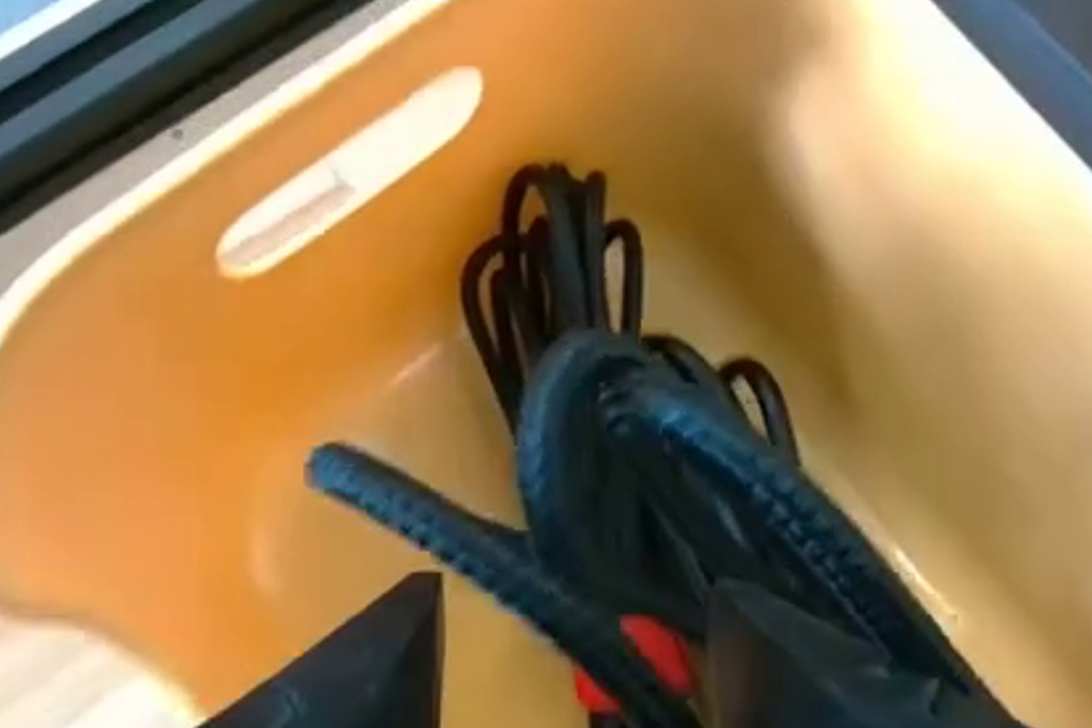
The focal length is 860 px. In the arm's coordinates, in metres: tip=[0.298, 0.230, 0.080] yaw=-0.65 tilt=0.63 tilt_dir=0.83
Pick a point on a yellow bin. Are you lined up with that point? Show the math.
Yellow bin: at (1069, 447)
Going straight down, the gripper lands at: (579, 614)
Error right in the picture ≈ 0.088 m
Error up in the picture ≈ 0.030 m
Picture right, in the arm's axes = (cos(yaw), sin(yaw)) = (cos(-0.65), sin(-0.65)) = (0.796, -0.605)
Picture up, in the arm's axes = (-sin(yaw), cos(yaw)) = (0.605, 0.796)
Move = error right * picture right + error up * picture up = 0.088 * (0.796, -0.605) + 0.030 * (0.605, 0.796) = (0.088, -0.029) m
Goal = tip + move = (0.298, 0.230) + (0.088, -0.029) = (0.386, 0.201) m
Distance to move = sqrt(0.088^2 + (-0.029)^2) = 0.093 m
Lined up (within 0.02 m)? 0.093 >= 0.02, so no
